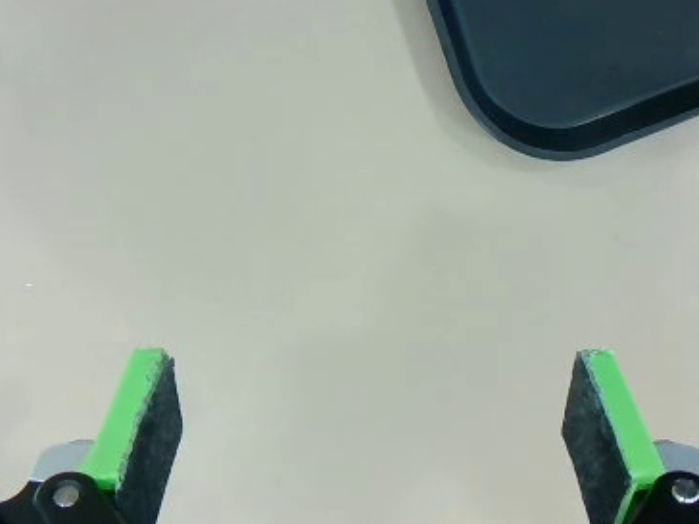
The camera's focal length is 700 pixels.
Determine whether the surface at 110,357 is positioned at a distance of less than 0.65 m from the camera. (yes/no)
yes
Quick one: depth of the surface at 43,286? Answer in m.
0.333 m
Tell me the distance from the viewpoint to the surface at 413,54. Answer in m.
0.312 m
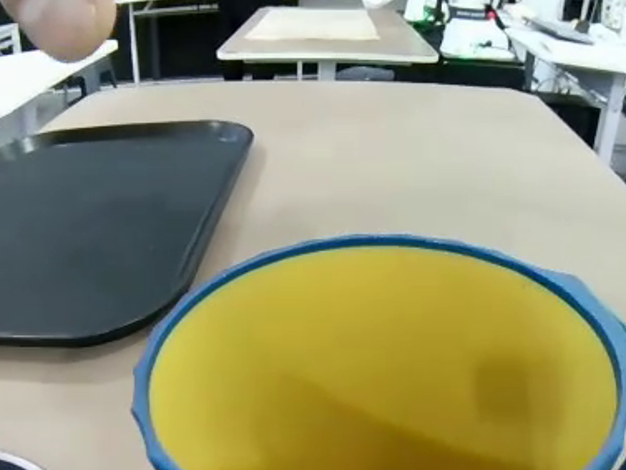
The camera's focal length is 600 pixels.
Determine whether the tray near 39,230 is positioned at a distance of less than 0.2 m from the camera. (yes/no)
no
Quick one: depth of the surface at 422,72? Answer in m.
1.719 m
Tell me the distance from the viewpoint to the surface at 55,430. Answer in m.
0.236 m
